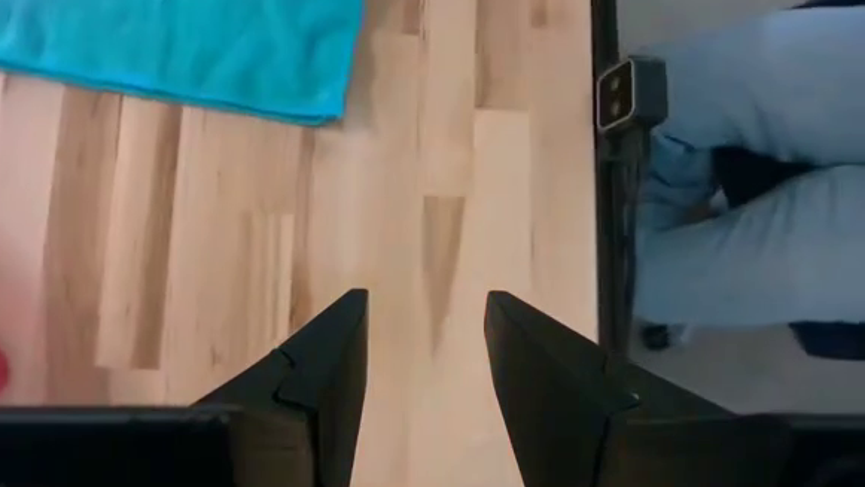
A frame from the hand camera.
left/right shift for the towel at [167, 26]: left: 182 millimeters
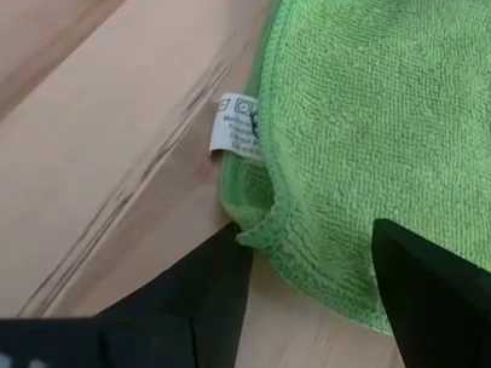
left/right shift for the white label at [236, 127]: left: 22 millimeters
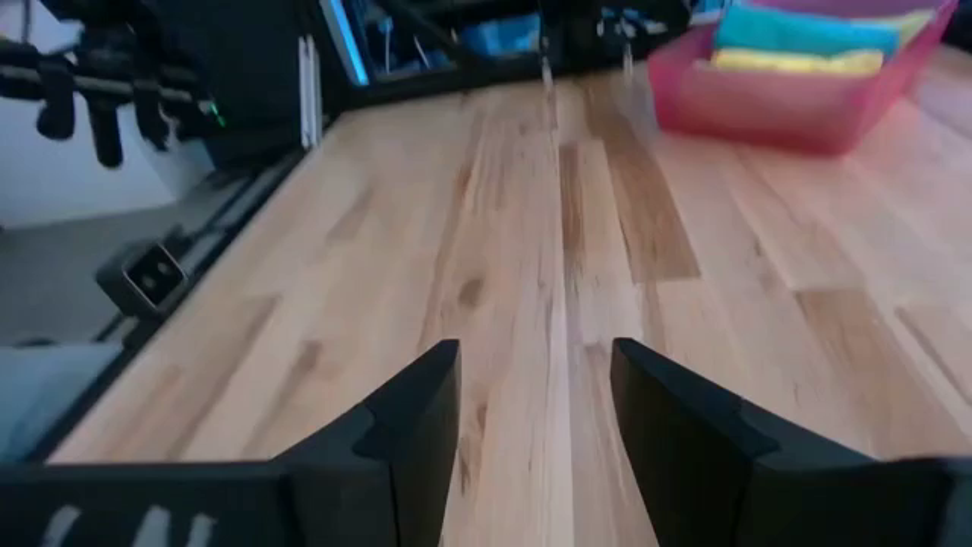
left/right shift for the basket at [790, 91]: right: 226 millimeters
